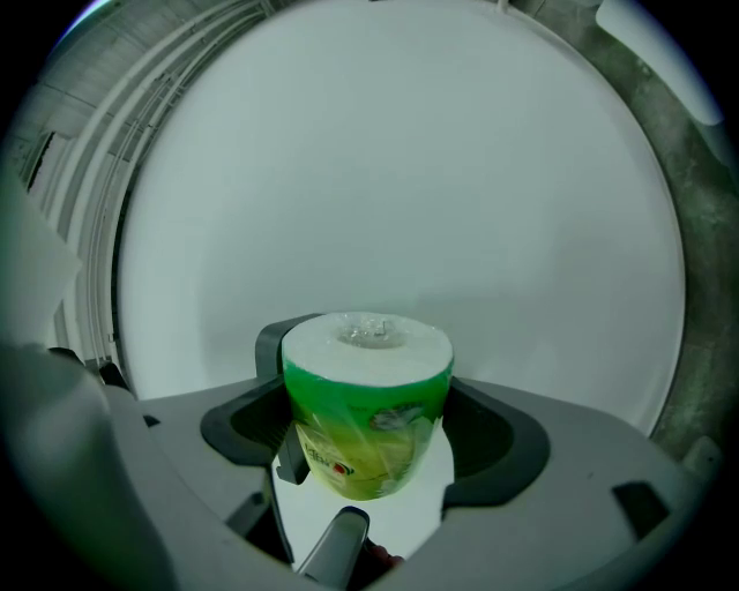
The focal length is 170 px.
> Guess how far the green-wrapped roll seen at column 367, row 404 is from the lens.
Depth: 50 mm.
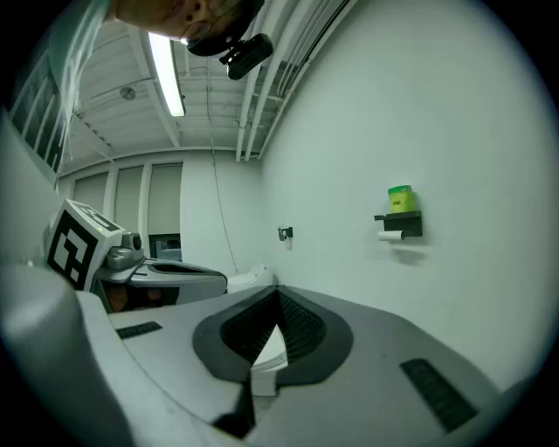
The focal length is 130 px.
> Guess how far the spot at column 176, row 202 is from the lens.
Depth: 2017 mm.
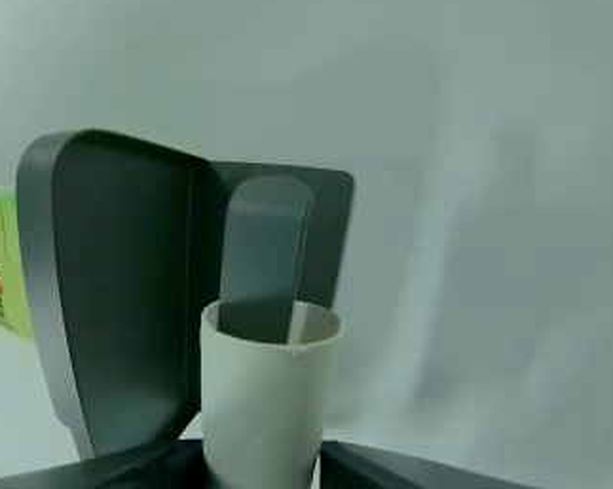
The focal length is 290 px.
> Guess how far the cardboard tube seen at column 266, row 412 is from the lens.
Depth: 63 mm.
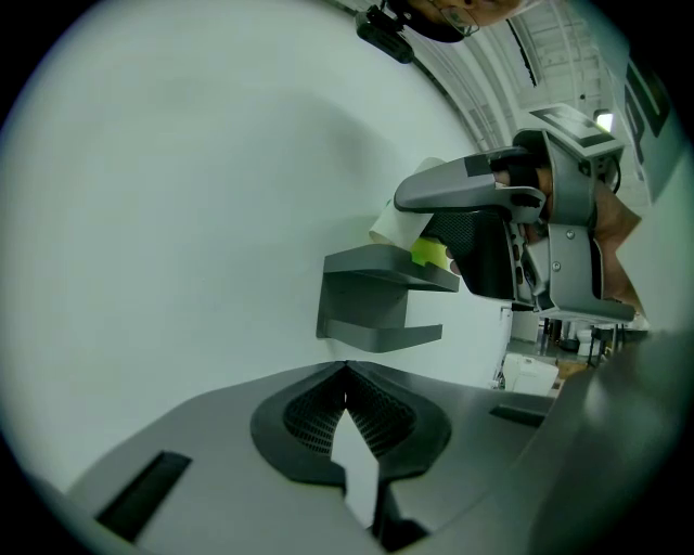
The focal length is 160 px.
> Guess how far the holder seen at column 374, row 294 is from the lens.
Depth: 225 mm.
